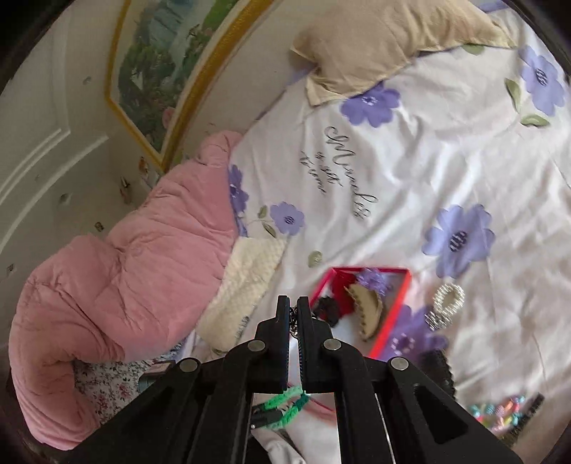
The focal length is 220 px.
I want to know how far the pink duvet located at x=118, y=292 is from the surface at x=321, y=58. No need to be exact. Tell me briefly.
Looks like 90 cm.
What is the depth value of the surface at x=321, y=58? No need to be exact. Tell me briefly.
41 cm.
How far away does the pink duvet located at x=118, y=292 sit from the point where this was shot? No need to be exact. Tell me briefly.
54 cm or so.
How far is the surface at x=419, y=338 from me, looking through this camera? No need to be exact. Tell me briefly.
Depth: 29 cm.
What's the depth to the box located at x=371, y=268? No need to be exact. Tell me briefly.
Depth: 44 cm.
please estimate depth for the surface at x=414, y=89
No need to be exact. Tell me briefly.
Depth: 36 cm.
